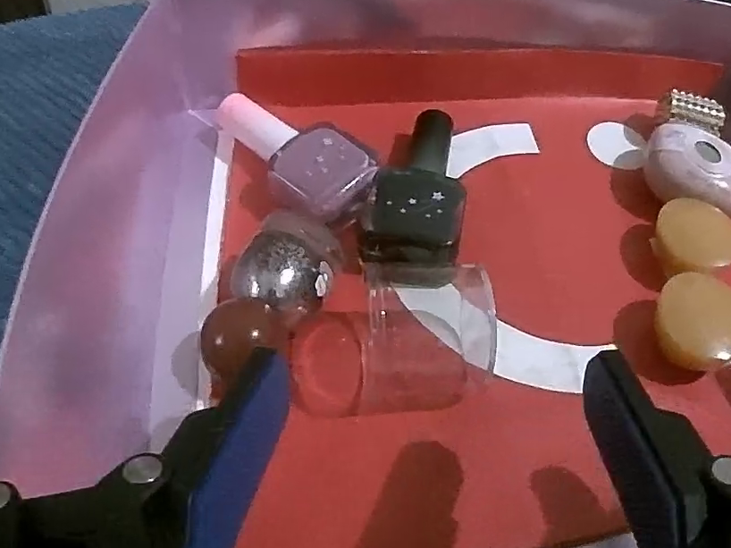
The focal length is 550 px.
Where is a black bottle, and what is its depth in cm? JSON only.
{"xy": [415, 206], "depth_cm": 19.0}
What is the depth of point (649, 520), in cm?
7.4
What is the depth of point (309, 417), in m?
0.15
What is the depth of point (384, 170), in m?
0.20
